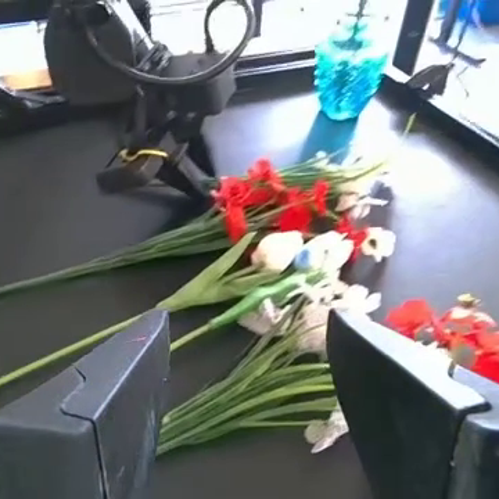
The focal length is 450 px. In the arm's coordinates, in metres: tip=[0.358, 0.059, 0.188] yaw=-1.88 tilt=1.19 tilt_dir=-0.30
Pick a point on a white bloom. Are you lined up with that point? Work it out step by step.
White bloom: pixel (279, 247)
Going straight down, the gripper lands: below the picture
Gap right in the picture: about 0.037 m
Gap up in the picture: about 0.205 m
Picture right, in the arm's axes = (cos(yaw), sin(yaw)) = (cos(-1.88), sin(-1.88)) = (-0.304, -0.953)
Picture up, in the arm's axes = (-sin(yaw), cos(yaw)) = (0.953, -0.304)
Move = gap right * picture right + gap up * picture up = 0.037 * (-0.304, -0.953) + 0.205 * (0.953, -0.304) = (0.184, -0.098) m
New position = tip + move = (0.358, 0.059) + (0.184, -0.098) = (0.542, -0.039) m
Distance to move = sqrt(0.184^2 + (-0.098)^2) = 0.208 m
Lined up (within 0.02 m)? 0.208 >= 0.02, so no
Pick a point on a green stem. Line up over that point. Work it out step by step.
Green stem: pixel (14, 376)
Going straight down, the gripper lands: below the picture
Gap right in the picture: about -0.157 m
Gap up in the picture: about 0.104 m
Picture right, in the arm's axes = (cos(yaw), sin(yaw)) = (cos(-1.88), sin(-1.88)) = (-0.304, -0.953)
Picture up, in the arm's axes = (-sin(yaw), cos(yaw)) = (0.953, -0.304)
Move = gap right * picture right + gap up * picture up = -0.157 * (-0.304, -0.953) + 0.104 * (0.953, -0.304) = (0.147, 0.118) m
New position = tip + move = (0.358, 0.059) + (0.147, 0.118) = (0.505, 0.177) m
Distance to move = sqrt(0.147^2 + 0.118^2) = 0.189 m
Lined up already (within 0.02 m)? 0.189 >= 0.02, so no
